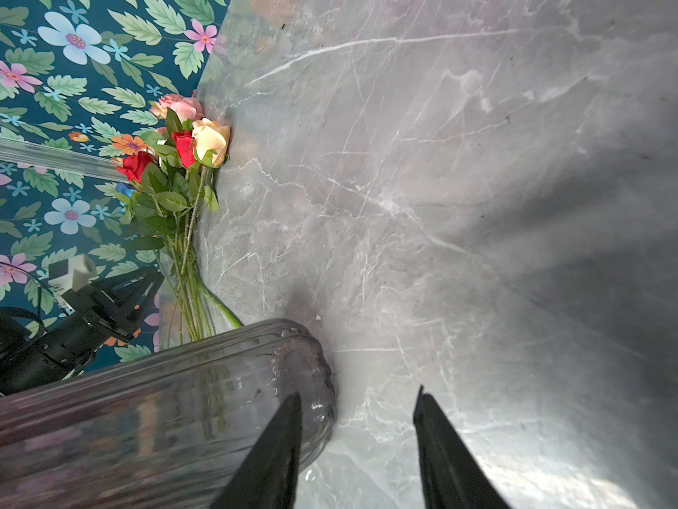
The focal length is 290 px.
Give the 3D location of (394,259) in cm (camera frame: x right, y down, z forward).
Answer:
(3.5, 0.3, 17.2)

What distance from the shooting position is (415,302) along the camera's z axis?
160 mm

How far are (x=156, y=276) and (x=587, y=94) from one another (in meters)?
0.541

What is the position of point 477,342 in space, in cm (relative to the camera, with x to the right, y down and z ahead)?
(6.6, 3.9, 13.3)

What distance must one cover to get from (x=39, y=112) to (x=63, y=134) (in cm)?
6.2

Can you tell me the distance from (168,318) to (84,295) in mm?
236

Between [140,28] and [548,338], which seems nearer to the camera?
[548,338]

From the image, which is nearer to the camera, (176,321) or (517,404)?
(517,404)

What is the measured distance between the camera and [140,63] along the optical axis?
53.2cm

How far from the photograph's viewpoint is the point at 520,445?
4.60 inches

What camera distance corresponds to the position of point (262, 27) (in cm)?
34.4

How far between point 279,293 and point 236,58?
338 mm

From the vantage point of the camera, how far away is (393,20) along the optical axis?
0.603ft

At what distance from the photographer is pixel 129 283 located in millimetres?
443

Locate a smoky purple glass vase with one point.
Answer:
(128, 419)

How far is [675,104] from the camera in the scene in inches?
3.45

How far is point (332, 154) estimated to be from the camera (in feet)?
0.736

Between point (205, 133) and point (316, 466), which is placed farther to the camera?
point (205, 133)
